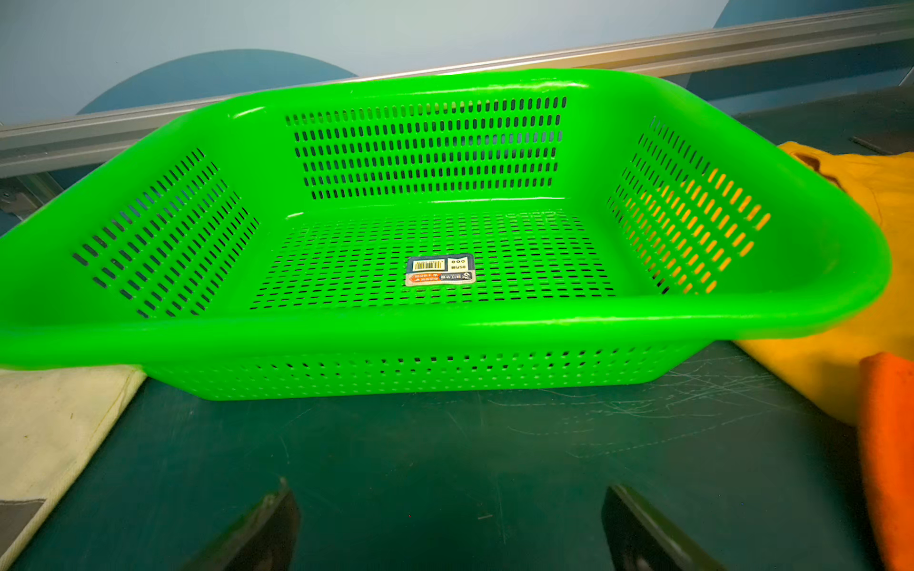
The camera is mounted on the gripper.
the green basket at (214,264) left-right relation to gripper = left
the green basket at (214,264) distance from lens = 0.23 m
